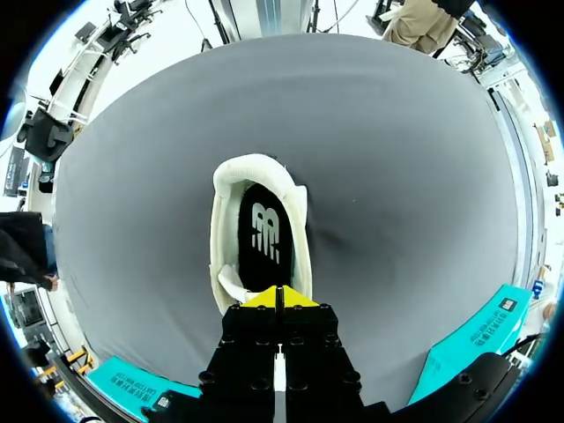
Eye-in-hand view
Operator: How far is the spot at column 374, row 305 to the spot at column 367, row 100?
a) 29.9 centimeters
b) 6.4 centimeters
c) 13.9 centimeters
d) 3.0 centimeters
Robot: a) 29.9 centimeters
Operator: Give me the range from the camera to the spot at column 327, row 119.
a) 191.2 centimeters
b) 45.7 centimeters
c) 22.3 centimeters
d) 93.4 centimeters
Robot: c) 22.3 centimeters
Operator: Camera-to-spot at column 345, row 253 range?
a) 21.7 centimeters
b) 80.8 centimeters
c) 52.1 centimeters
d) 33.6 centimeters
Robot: a) 21.7 centimeters
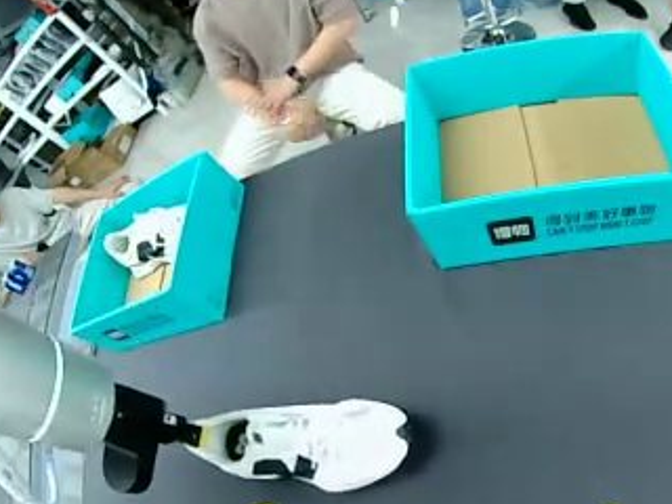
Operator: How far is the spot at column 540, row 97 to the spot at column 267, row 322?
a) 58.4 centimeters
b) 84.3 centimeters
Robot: a) 58.4 centimeters
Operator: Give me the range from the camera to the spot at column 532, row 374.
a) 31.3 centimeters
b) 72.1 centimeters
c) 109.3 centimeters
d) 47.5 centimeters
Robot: d) 47.5 centimeters
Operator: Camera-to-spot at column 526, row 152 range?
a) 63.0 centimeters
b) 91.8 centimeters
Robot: a) 63.0 centimeters
